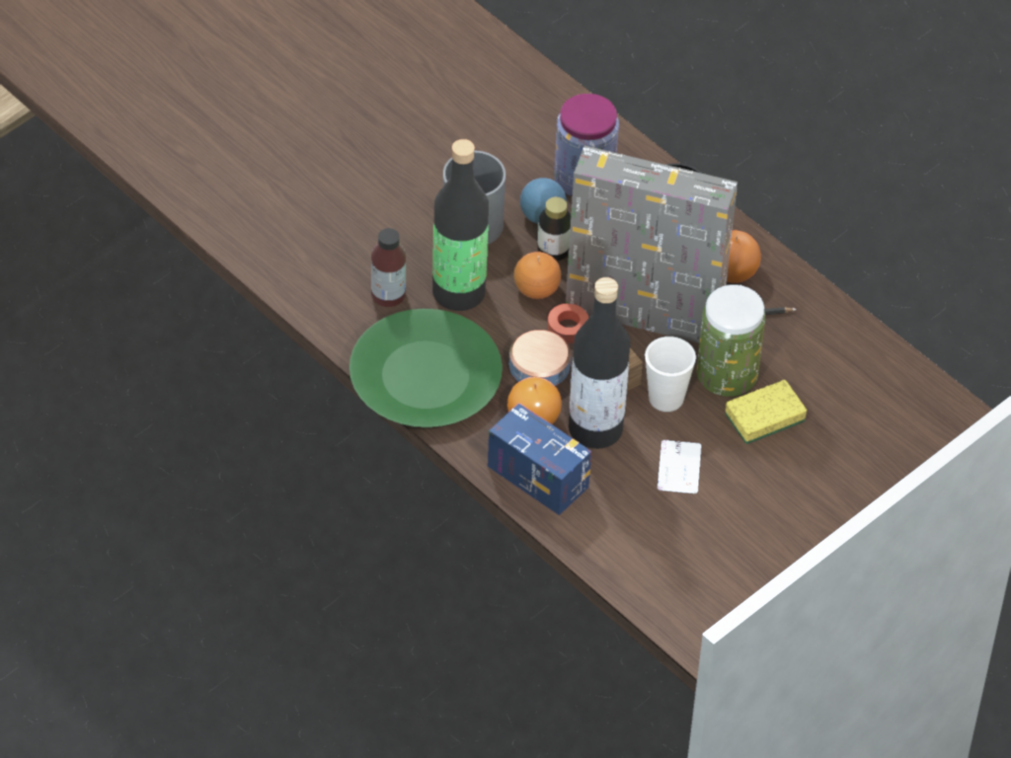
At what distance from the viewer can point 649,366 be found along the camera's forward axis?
5191 millimetres

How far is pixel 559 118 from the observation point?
5433 mm

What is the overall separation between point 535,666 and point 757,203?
1.066 m

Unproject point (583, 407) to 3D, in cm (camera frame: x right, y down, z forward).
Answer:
(10.7, 3.8, 514.9)

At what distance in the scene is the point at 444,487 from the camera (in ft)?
20.359

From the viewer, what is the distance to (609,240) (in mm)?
5225

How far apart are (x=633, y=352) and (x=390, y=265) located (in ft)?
1.188

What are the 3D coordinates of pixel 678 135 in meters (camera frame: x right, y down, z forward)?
(0.308, -0.432, 6.715)

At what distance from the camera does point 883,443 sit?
523.2cm

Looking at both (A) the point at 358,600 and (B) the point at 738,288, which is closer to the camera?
(B) the point at 738,288

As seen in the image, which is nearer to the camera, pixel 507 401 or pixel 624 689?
pixel 507 401

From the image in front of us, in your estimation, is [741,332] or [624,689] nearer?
[741,332]

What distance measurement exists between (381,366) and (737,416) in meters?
0.502

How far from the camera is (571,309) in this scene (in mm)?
5344

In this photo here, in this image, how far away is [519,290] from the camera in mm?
5363

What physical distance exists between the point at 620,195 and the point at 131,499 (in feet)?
4.438

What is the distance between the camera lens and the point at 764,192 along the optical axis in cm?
663.5
